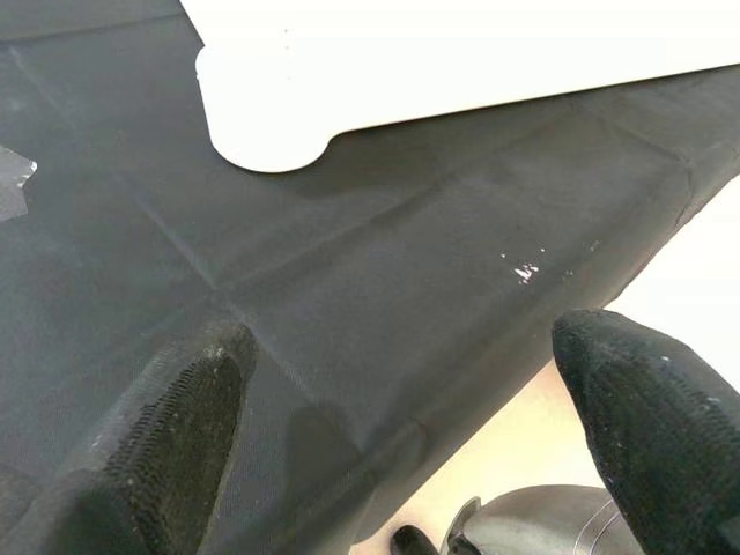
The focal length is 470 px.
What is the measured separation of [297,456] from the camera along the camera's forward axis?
6.55 inches

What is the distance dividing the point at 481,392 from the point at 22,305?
182 millimetres

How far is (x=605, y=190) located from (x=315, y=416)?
211 mm

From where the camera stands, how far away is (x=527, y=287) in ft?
0.737

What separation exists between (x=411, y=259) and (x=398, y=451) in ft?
0.282

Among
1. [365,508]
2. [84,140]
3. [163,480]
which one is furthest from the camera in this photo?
[84,140]

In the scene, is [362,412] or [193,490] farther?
[362,412]

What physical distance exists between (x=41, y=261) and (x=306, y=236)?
0.107m

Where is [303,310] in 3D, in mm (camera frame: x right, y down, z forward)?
(-26, 13, 197)

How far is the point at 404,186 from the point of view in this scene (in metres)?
0.251

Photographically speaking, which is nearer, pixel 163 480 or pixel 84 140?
pixel 163 480

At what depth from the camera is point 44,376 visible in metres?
0.166

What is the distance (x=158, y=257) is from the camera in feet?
0.665

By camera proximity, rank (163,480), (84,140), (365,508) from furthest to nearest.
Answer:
1. (84,140)
2. (365,508)
3. (163,480)

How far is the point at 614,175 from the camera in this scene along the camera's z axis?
0.930ft

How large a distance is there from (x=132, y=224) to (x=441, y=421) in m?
0.156

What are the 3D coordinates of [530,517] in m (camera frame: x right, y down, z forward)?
(0.125, 0.181, 0.363)

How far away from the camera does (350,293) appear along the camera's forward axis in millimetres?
206

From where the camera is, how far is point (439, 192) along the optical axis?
0.827ft

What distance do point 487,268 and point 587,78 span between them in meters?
0.199

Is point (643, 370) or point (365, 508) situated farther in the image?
point (365, 508)

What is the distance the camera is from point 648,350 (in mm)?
76

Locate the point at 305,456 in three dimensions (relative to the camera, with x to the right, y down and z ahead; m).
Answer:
(-0.021, 0.061, 0.167)
